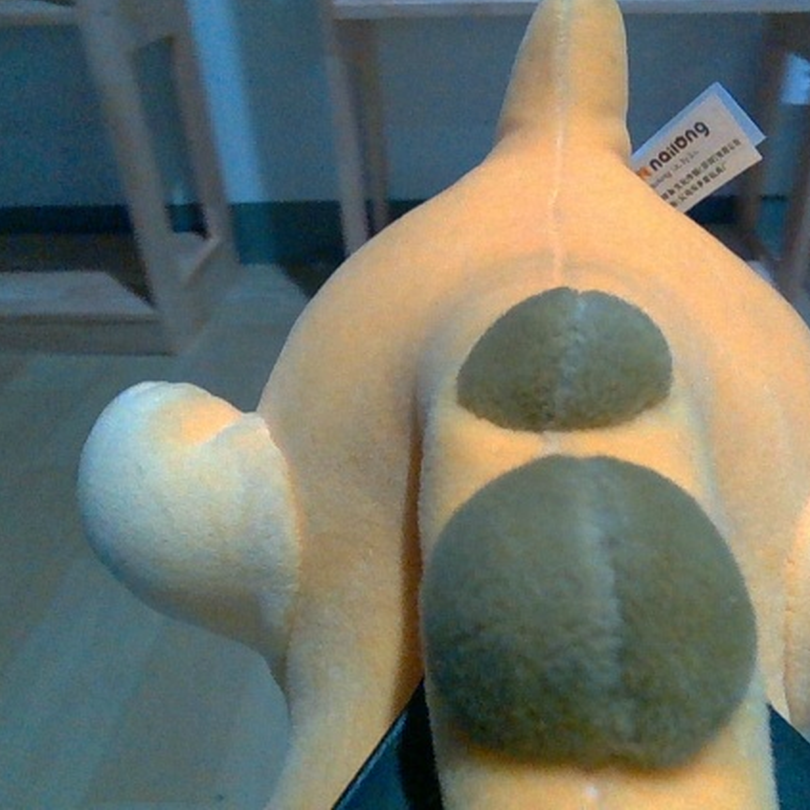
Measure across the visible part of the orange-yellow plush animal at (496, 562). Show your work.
True size ≈ 10.7 cm
Endpoints: (289, 745), (788, 307)
Apparent size = √((788 − 289)² + (745 − 307)²) = 664 px
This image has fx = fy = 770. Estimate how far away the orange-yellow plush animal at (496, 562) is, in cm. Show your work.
Depth = focal length × true size / apparent size = 770 × 10.7 / 664 = 12.4 cm
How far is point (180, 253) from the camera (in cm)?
127.8
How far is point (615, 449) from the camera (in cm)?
6.9
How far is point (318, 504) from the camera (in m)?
0.117
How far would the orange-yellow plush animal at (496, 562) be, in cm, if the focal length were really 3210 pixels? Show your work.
Depth = focal length × true size / apparent size = 3210 × 10.7 / 664 = 51.7 cm
